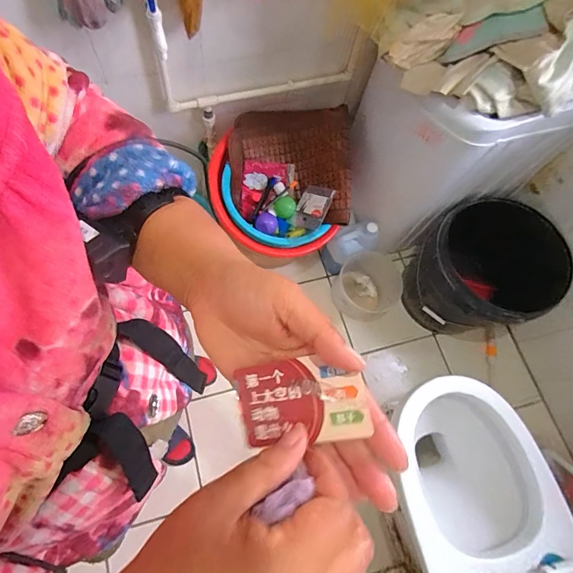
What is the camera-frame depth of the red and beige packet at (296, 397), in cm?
24.6
